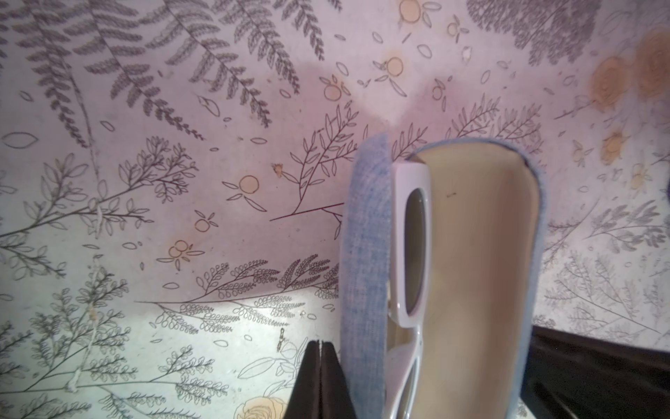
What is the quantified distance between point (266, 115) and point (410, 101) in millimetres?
72

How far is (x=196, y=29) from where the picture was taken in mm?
95

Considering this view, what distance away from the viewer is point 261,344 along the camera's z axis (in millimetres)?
126

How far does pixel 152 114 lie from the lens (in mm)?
97

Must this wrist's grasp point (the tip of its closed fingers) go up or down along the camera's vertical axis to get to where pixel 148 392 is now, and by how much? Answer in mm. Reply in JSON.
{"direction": "down", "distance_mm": 32}

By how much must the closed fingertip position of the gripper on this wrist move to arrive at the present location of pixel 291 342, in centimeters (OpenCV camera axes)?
(-2.0, 1.4, 3.4)

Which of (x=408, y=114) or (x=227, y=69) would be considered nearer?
(x=227, y=69)

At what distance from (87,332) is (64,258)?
0.111ft

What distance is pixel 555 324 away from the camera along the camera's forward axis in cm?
17.6

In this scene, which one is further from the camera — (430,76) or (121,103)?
(430,76)

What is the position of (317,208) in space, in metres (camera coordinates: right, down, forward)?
(-0.005, -0.004, 0.119)

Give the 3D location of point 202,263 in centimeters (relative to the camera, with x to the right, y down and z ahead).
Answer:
(-5.9, 2.1, 11.2)

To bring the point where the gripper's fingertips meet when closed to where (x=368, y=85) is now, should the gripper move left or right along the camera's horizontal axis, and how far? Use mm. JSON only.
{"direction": "right", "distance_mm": 20}

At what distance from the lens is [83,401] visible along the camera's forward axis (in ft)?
0.36

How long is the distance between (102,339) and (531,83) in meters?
0.25

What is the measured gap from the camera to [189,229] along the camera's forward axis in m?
0.11

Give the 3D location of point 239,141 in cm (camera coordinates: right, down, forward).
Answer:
(-3.9, -3.2, 10.6)

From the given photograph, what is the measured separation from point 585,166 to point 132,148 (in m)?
0.26

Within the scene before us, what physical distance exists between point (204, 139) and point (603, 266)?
0.919 ft

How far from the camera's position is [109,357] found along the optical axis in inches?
4.33

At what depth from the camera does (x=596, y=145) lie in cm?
15.3

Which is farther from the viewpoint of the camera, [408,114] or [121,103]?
[408,114]

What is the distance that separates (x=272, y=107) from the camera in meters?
0.11

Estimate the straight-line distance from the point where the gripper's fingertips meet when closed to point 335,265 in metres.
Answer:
0.04

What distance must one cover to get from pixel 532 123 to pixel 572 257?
0.327 feet
